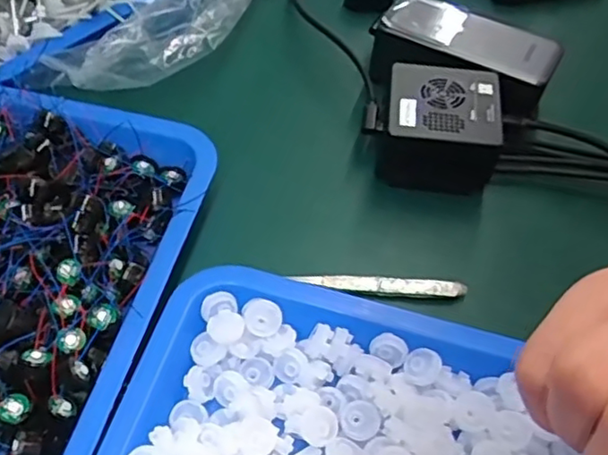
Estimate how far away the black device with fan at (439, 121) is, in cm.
43.4
